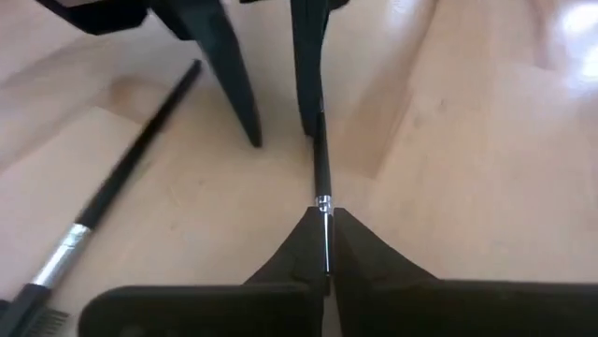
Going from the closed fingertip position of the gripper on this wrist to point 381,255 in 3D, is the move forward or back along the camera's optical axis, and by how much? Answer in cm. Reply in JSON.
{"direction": "back", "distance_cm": 3.9}

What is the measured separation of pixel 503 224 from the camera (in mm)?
121

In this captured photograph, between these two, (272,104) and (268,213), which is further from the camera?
(272,104)

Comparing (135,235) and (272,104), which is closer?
(135,235)

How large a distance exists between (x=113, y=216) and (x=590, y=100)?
0.830ft

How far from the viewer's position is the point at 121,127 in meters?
0.136

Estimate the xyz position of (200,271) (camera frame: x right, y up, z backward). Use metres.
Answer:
(-0.032, -0.034, -0.101)

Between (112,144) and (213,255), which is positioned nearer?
(213,255)

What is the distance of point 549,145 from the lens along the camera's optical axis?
150mm

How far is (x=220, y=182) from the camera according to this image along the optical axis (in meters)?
0.123

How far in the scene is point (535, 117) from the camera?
0.532 feet

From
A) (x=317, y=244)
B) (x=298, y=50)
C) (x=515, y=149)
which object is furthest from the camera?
(x=515, y=149)

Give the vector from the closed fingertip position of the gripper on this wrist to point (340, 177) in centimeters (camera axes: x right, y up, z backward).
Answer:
(0.8, 1.6, -1.9)

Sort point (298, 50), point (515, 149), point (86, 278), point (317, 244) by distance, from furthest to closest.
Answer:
1. point (515, 149)
2. point (298, 50)
3. point (86, 278)
4. point (317, 244)

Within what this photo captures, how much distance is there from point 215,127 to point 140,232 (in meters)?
0.056

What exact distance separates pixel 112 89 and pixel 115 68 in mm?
17

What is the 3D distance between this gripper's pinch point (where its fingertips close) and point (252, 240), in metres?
0.027

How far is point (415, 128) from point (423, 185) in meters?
0.034

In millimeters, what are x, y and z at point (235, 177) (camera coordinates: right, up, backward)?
(-25, -3, -125)

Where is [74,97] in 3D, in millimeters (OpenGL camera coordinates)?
(-108, 35, -146)

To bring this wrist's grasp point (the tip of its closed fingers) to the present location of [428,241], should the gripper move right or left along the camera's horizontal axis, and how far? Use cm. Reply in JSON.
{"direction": "right", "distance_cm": 3.9}

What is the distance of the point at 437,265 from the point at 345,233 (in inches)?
1.92

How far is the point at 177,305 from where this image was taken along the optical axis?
0.035m

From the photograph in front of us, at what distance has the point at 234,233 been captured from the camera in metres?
0.110

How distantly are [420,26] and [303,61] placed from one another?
0.136 metres

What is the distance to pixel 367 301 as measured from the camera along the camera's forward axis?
6.0cm

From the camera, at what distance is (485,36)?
212 mm
